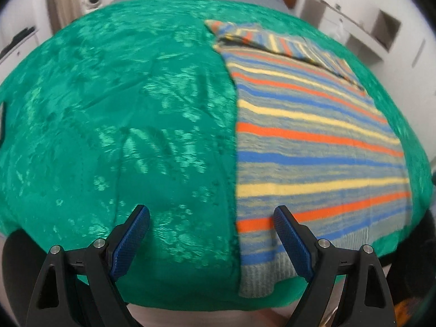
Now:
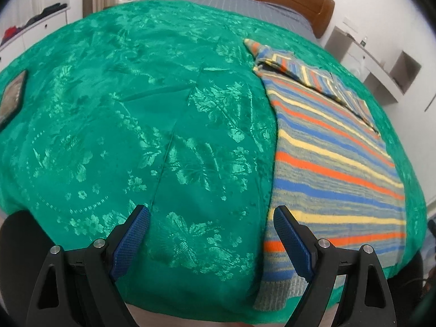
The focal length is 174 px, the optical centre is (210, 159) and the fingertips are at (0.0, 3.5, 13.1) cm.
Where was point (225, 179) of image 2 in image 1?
[182, 162]
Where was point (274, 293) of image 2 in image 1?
[255, 278]
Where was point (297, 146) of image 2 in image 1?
[263, 113]
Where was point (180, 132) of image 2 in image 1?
[135, 124]
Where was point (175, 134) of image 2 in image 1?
[129, 128]
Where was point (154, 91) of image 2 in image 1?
[110, 91]
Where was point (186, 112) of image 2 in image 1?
[141, 104]
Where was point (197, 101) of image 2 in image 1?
[151, 91]
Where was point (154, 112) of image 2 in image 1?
[112, 111]
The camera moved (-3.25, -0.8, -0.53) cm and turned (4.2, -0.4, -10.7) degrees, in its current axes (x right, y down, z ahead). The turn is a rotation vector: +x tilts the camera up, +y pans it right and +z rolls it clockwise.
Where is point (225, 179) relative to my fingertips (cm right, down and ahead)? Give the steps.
Match in image 1: (182, 162)
Lens distortion: small
Corrected for the turn = (182, 162) rotated by (-4.2, 0.4, 10.7) degrees = (182, 170)
Disparity in x = 182 - 225 = -43 px
Pixels from centre = 182 - 210 = -28 px
Depth = (focal length × move right - pixels from centre × move ahead) / disparity = (174 × (-3.25) - (-28) × (-0.53)) / (-43) = (-565.5 - 14.84) / (-43) = -580.34 / (-43) = 13.5 cm
Right of the camera = (x - centre x) × depth / focal length = (225 - 210) × 13.5 / 174 = 1.2 cm
Down from the camera = (y - centre y) × depth / focal length = (179 - 159) × 13.5 / 174 = 1.6 cm
From the fingertips = (right, down, depth) - fingertips = (1.2, 1.6, 13.5) - (0.0, 3.5, 13.1) = (1.2, -1.9, 0.4) cm
Would closing now pinch that exact spot? maybe
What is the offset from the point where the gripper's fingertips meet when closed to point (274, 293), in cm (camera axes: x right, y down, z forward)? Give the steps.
Match in image 1: (255, 278)
Lens distortion: too large to triangulate
Depth by eye ≈ 9.6 cm
Right of the camera ≈ 4.8 cm
Down from the camera ≈ 10.2 cm
From the fingertips = (right, down, depth) - fingertips = (4.8, 10.2, 9.6) - (0.0, 3.5, 13.1) = (4.8, 6.7, -3.5) cm
Would closing now pinch that exact spot? no
